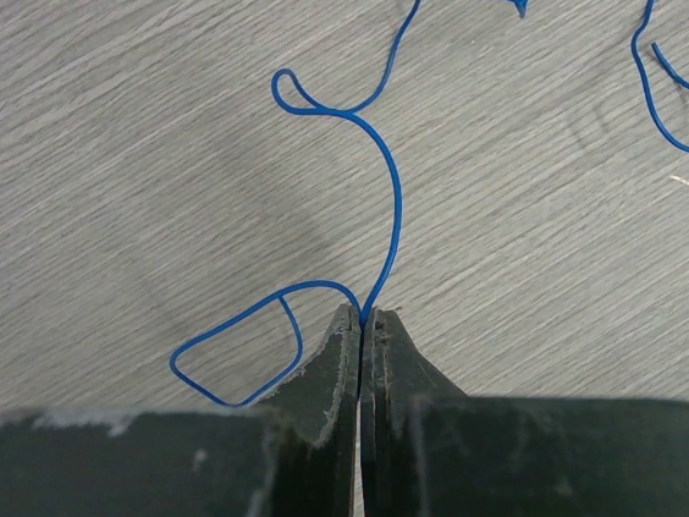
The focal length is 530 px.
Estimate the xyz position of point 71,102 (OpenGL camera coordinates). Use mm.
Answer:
(-109, 63, -217)

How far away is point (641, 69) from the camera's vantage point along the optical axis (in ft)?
0.67

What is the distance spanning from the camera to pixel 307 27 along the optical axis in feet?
0.69

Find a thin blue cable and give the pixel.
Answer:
[396, 192]

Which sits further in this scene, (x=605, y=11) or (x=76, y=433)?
(x=605, y=11)

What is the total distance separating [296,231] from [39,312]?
11.4 centimetres

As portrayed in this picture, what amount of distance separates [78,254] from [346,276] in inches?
4.39

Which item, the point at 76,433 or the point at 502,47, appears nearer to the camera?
the point at 76,433

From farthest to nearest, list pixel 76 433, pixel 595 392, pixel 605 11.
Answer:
1. pixel 595 392
2. pixel 605 11
3. pixel 76 433

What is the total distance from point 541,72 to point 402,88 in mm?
57

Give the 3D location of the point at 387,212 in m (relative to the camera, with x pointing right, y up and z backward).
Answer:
(0.018, 0.019, -0.218)

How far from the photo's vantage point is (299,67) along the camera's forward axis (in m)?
0.21

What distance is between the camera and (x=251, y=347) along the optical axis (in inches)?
9.01

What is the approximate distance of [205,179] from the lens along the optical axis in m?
0.22

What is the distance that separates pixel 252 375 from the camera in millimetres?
231

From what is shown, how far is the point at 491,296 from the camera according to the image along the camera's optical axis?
221mm

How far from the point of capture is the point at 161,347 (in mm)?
230

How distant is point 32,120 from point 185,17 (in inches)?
2.92
